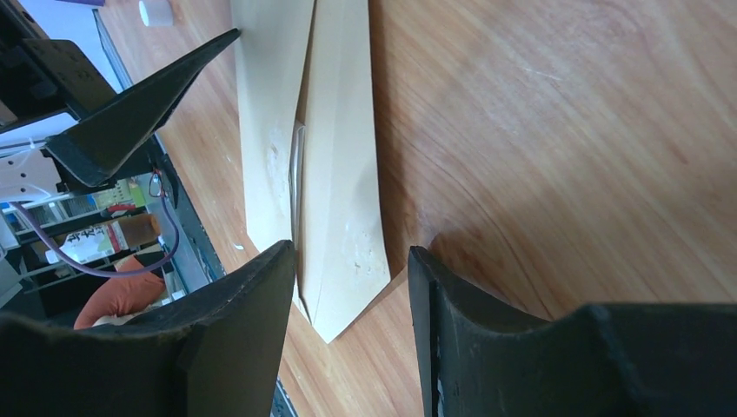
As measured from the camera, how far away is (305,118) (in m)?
0.191

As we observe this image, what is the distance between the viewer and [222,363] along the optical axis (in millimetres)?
72

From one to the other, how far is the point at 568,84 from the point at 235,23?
7.84 inches

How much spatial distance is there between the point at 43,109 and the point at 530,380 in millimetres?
223

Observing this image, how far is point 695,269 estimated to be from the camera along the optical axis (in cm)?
8.0

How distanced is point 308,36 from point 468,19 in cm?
8.5

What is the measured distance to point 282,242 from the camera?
14.5 centimetres

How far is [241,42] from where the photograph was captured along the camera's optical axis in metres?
0.221

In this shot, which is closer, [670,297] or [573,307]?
[670,297]

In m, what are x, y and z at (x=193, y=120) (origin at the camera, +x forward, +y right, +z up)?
(0.369, -0.170, 0.086)

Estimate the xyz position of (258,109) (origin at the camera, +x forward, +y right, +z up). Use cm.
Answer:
(22.9, -6.5, 5.9)

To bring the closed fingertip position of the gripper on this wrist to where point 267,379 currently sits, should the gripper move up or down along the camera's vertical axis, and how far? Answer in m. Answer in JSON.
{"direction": "down", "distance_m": 0.030}

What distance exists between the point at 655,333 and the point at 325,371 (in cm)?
29.3

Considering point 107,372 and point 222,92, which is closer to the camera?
point 107,372

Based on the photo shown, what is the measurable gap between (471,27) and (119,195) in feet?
3.697

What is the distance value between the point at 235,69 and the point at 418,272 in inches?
7.72

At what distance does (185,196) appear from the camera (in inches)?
20.81

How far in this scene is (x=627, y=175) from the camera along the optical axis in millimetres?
85

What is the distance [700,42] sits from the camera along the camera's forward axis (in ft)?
0.225

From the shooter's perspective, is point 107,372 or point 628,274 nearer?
point 107,372

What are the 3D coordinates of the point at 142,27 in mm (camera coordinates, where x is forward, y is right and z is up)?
(416, -251, 202)

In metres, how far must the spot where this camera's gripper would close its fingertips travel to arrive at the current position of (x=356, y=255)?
0.039

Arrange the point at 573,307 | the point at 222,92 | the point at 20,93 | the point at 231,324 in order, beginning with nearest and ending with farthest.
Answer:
the point at 231,324, the point at 573,307, the point at 20,93, the point at 222,92

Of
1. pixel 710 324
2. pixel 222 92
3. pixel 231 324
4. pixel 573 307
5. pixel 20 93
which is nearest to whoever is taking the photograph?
pixel 710 324

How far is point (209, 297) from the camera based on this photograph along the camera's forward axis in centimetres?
9.1

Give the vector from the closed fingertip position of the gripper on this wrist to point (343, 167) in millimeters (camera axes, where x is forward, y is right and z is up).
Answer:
(26, -4, 36)

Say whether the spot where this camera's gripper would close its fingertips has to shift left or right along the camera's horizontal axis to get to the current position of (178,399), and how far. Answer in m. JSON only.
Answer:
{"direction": "left", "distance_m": 0.024}
